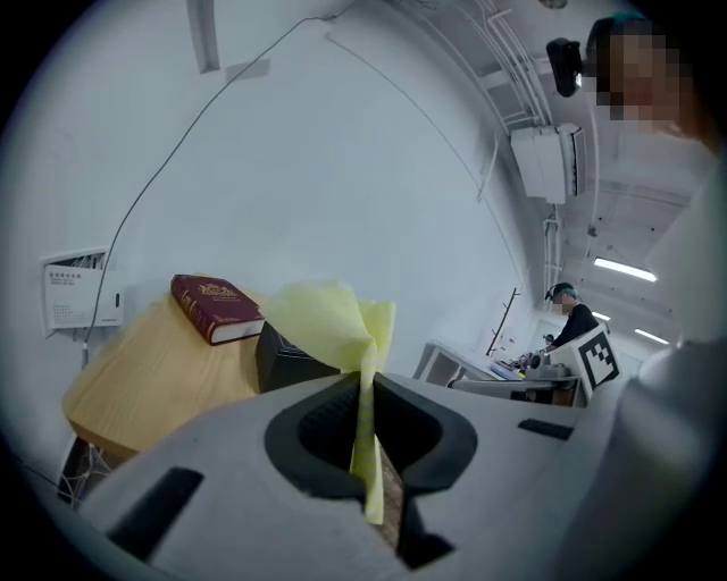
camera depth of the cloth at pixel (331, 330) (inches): 4.4
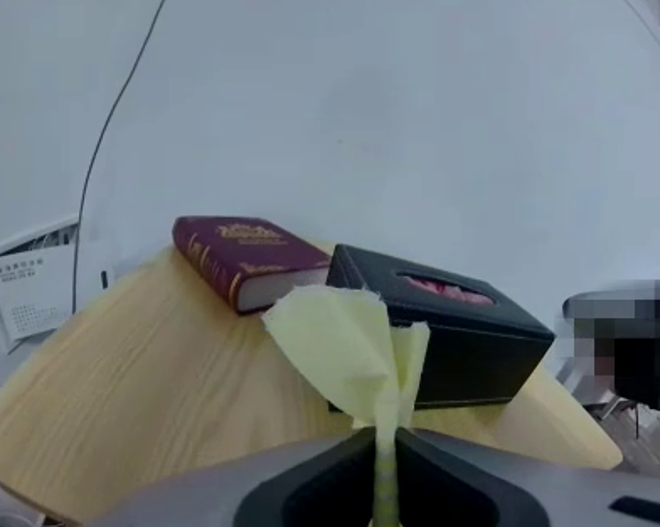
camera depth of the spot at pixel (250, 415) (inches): 6.1
